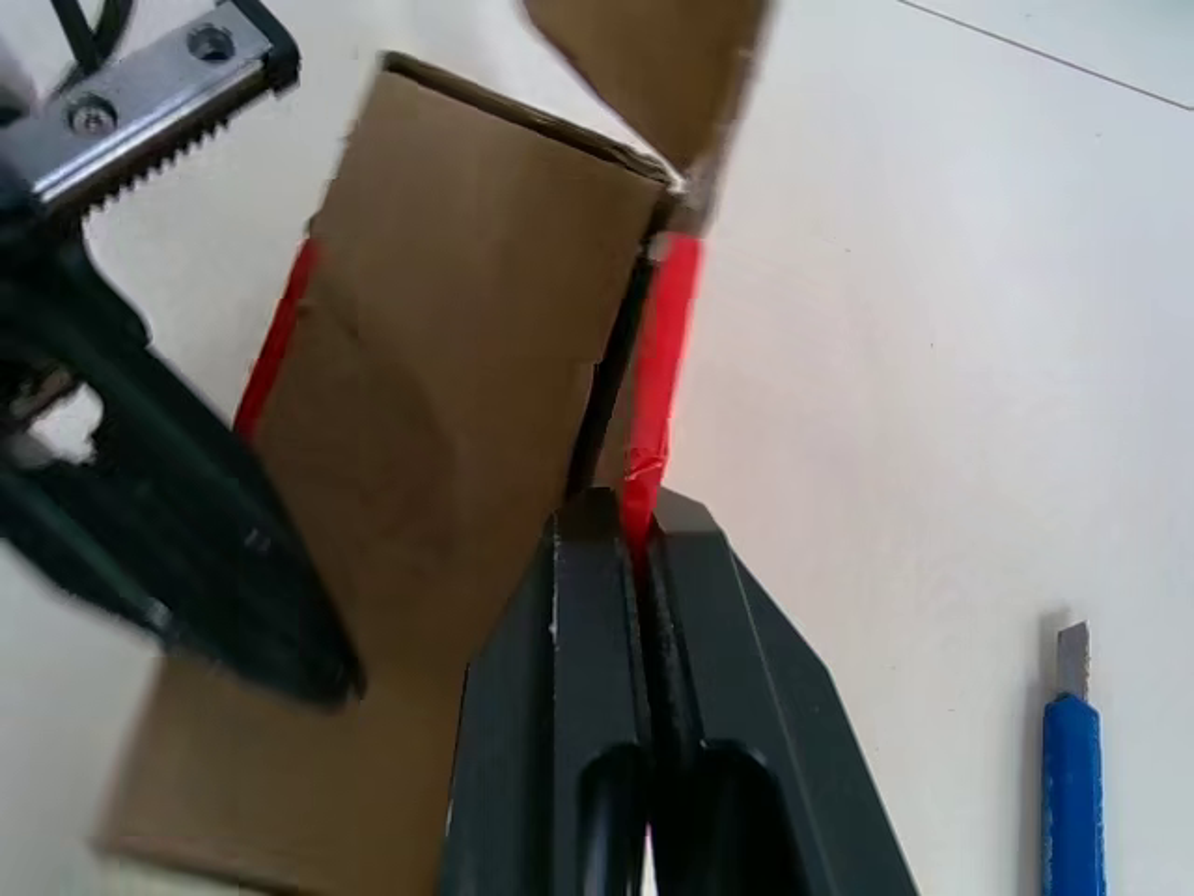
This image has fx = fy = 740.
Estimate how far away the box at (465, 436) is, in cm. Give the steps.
Physical span ≈ 6.4 cm
Edges: (258, 366), (586, 477)
Apparent span = √((586 - 258)² + (477 - 366)²) = 346 px
Distance from the camera = focal length · physical span / apparent span = 740 · 6.4 / 346 = 13.7 cm
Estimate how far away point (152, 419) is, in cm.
10.7
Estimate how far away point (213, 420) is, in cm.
11.2
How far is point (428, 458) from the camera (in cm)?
12.9
